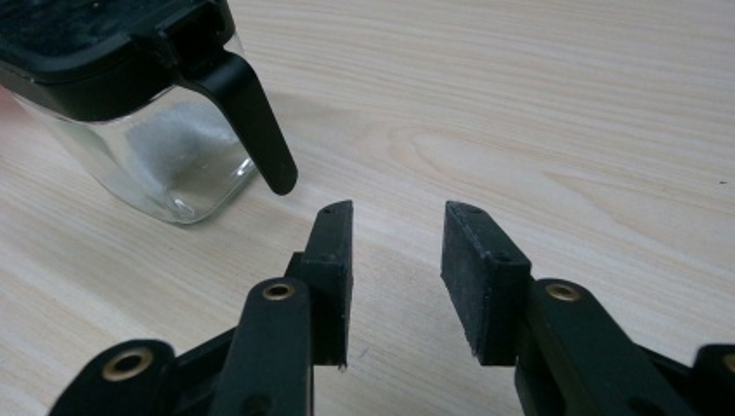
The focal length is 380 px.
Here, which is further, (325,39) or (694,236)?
(325,39)

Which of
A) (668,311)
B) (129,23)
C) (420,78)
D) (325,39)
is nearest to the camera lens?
(129,23)

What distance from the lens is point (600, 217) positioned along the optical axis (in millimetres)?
164

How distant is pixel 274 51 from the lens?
268 millimetres

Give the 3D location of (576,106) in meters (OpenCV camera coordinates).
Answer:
(0.117, -0.056, 0.209)

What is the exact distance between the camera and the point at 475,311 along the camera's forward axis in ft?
0.258

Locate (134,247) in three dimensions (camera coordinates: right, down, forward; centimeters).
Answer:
(-10.8, 1.8, 17.3)

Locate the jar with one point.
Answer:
(160,160)

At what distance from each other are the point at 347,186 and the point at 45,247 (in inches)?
5.75

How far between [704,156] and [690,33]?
4.65 inches

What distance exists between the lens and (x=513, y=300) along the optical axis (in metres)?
0.073

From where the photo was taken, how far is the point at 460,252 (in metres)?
0.088

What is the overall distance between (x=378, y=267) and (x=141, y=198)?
0.118m

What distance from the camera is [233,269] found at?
0.532ft

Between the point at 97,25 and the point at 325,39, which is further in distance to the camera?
the point at 325,39

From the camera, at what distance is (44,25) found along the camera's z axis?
122mm

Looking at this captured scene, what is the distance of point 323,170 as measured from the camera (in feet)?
0.634

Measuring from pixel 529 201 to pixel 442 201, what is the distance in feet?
0.129
